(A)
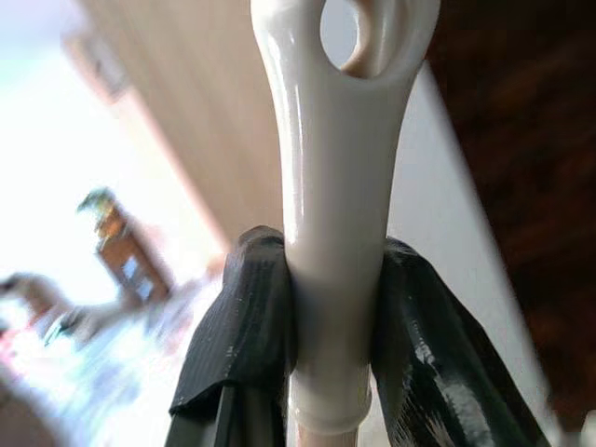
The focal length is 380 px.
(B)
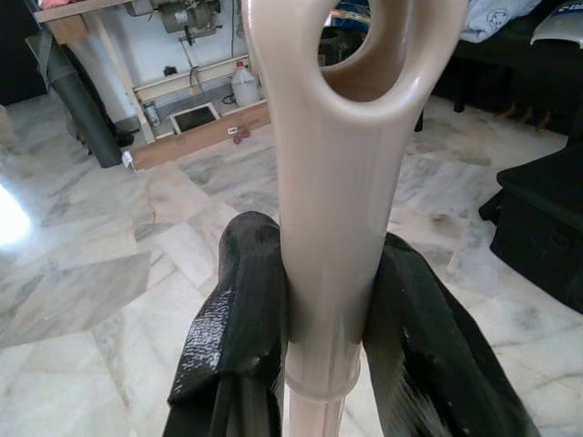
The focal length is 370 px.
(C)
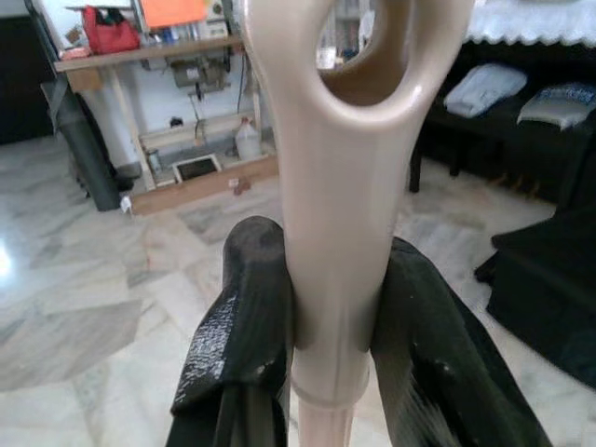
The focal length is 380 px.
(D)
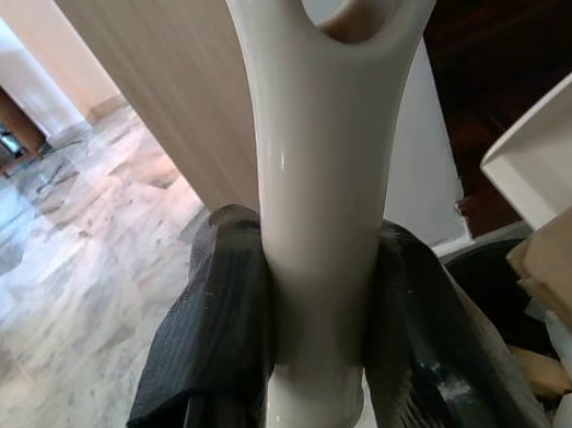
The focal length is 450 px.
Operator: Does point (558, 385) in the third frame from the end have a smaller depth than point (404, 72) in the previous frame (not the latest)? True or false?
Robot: false
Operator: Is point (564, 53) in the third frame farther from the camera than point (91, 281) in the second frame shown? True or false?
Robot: false
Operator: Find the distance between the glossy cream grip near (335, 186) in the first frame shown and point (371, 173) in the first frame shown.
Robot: around 7 mm
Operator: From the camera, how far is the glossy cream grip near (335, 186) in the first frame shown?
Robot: around 67 mm
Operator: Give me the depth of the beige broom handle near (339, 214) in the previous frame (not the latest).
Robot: around 64 mm
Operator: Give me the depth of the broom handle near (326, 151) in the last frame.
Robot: around 63 mm
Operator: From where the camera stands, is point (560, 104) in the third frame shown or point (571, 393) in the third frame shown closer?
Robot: point (571, 393) in the third frame shown
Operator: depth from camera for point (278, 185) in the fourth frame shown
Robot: around 68 mm
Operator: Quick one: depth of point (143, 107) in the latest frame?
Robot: around 1073 mm
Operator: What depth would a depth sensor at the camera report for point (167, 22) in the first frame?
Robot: around 887 mm
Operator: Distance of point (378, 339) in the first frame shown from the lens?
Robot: around 81 mm
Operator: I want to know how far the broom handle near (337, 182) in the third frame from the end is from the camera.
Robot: around 61 mm
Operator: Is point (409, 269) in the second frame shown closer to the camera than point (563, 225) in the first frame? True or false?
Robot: true
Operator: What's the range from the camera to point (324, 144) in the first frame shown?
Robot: around 65 mm
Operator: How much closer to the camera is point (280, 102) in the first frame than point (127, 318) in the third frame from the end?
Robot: 971 mm
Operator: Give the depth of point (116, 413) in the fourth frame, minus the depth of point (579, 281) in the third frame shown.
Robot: 213 mm
